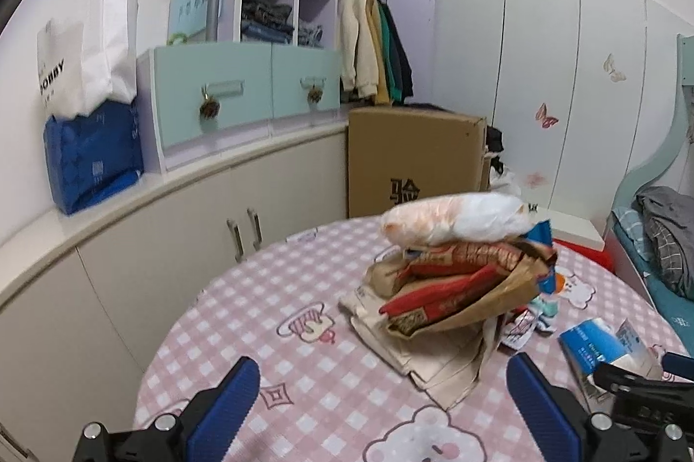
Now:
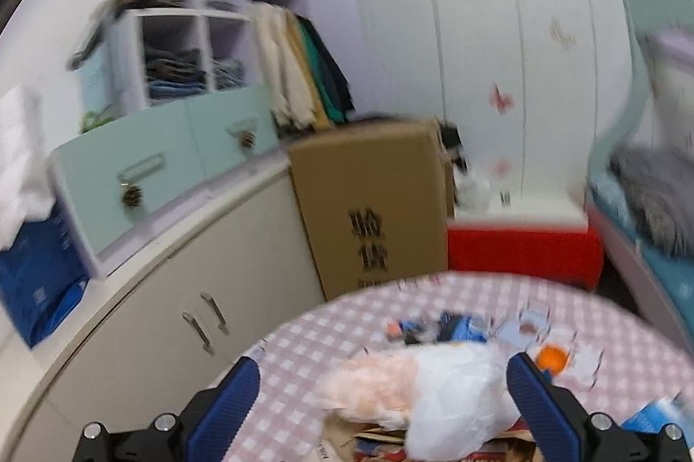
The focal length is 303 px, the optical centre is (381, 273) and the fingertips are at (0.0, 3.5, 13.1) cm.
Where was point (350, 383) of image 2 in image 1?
[411, 209]
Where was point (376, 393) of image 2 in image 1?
[430, 214]
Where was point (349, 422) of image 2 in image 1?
[403, 243]
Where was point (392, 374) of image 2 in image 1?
[444, 203]
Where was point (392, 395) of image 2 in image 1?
[443, 216]
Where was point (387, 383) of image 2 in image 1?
[440, 208]
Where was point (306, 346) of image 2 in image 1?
[340, 243]
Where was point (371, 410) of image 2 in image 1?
[424, 226]
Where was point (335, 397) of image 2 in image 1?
[397, 217]
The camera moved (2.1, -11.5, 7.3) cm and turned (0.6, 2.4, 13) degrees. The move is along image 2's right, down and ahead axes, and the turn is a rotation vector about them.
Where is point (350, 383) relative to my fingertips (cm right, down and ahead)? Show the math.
Same point in image 1: (411, 209)
Lens distortion: small
Without the rotation = (411, 209) rotated by (-0.6, -2.4, -13) degrees = (384, 209)
Shift in y = 209 − 383 = -174 px
Pixels from centre = 209 − 273 = -64 px
Depth = (focal length × move down − pixels from centre × move ahead) ÷ shift = (303 × (-11.5) − (-64) × 7.3) ÷ (-174) = (-3484.5 − (-467.2)) ÷ (-174) = -3017.3 ÷ (-174) = 17.3 cm
Right of the camera ≈ -1.9 cm
Down from the camera ≈ 6.6 cm
Offset = (right, down, depth) − fingertips = (-1.9, 6.6, 17.3) − (0.0, 3.5, 13.1) = (-1.9, 3.1, 4.2) cm
Is that point where the fingertips would close? no
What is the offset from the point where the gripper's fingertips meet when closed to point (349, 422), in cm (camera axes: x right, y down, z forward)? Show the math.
Same point in image 1: (403, 243)
Lens distortion: too large to triangulate
Depth ≈ 19.3 cm
Right of the camera ≈ -2.2 cm
Down from the camera ≈ 10.4 cm
Offset = (right, down, depth) − fingertips = (-2.2, 10.4, 19.3) − (0.0, 3.5, 13.1) = (-2.2, 6.9, 6.2) cm
Is that point where the fingertips would close? no
